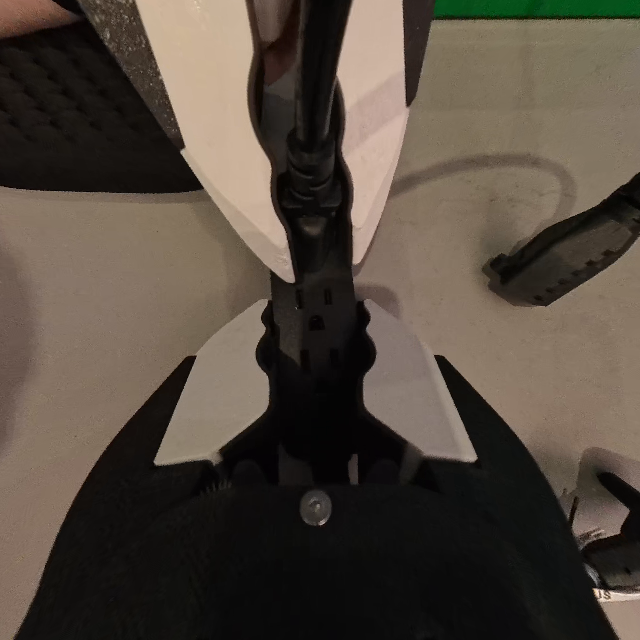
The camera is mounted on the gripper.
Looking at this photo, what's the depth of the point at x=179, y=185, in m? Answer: ~0.156 m
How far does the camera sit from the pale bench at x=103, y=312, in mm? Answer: ~145 mm
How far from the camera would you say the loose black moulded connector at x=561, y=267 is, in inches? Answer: ~4.8 in
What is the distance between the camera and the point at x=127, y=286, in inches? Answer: ~5.8 in
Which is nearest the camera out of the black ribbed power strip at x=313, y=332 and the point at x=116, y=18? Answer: the point at x=116, y=18
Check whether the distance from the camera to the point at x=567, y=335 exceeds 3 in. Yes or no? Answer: yes
